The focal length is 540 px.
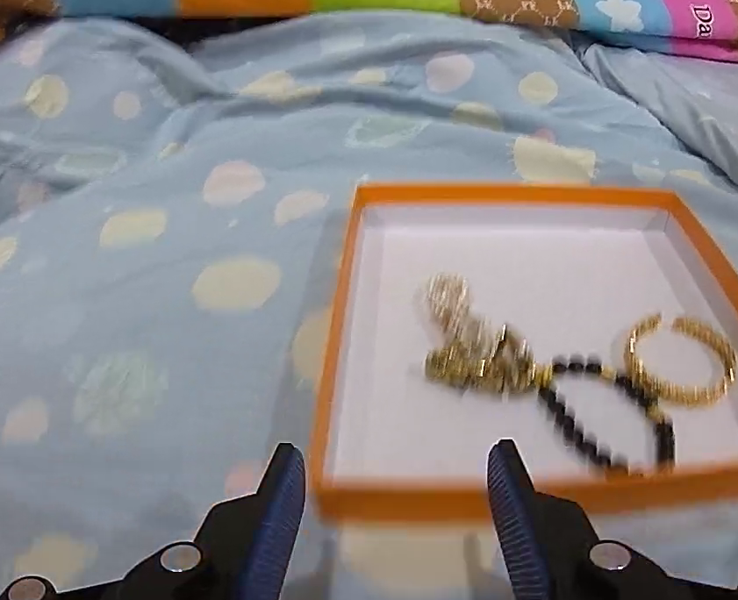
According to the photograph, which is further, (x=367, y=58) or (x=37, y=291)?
(x=367, y=58)

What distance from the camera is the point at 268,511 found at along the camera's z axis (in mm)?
91

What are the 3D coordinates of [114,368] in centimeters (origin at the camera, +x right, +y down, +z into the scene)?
(-12.9, 3.4, 25.1)

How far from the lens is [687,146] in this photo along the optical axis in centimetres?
42.4

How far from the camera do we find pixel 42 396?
23.8 centimetres

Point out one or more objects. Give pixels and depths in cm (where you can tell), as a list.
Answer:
- black bead bracelet (605, 420)
- orange box (627, 489): 15.9 cm
- gold bangle (684, 359)
- pearl-and-gold chain (464, 350)
- bedsheet (87, 403): 23.4 cm

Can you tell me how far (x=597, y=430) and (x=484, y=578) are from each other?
0.083m

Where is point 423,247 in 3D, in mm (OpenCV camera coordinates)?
(32, -31, 313)

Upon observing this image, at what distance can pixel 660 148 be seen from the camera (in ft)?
1.322

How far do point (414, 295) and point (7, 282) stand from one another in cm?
28.0

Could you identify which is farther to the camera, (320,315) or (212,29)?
(212,29)

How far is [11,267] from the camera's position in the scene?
0.331 metres

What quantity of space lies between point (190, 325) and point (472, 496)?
174mm

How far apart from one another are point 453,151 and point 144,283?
23.3cm

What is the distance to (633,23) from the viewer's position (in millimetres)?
522

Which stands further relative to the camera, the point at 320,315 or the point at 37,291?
the point at 37,291

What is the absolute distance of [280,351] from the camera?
0.841ft

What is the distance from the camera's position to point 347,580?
16.5 centimetres
